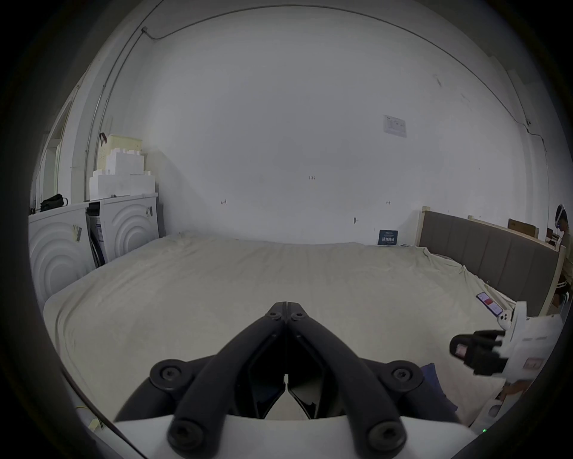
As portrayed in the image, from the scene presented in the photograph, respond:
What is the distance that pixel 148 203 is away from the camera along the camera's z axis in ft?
3.284

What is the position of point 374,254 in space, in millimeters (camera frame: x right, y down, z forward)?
(532, 151, 942)

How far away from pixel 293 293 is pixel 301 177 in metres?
0.825

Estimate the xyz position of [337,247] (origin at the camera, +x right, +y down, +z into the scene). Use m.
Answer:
(0.333, 0.115, 1.069)

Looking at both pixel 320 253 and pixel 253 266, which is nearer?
pixel 253 266

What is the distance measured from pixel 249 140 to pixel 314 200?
2.116 ft

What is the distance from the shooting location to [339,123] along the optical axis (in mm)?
1033

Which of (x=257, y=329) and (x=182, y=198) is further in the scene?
(x=182, y=198)

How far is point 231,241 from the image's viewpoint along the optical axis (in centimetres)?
111.4

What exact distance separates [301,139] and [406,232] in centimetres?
109.6

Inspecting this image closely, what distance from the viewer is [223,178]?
1.164 metres

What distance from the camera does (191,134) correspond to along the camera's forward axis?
1094 millimetres

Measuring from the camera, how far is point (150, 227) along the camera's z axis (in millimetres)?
1041

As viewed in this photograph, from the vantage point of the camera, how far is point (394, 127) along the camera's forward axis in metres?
0.998

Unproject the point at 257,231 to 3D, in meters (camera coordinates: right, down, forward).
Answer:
(-0.215, 0.013, 1.231)

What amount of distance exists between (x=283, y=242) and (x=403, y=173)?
1.090 meters

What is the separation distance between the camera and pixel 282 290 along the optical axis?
1.869 feet

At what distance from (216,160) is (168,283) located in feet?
3.138

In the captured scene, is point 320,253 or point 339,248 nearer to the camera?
point 320,253

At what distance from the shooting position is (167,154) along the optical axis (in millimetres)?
1137

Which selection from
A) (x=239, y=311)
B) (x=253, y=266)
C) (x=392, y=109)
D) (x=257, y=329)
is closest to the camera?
(x=257, y=329)

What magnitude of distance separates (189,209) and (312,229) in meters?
0.995

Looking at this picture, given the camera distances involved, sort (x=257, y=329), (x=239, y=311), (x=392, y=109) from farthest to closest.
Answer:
(x=392, y=109) → (x=239, y=311) → (x=257, y=329)
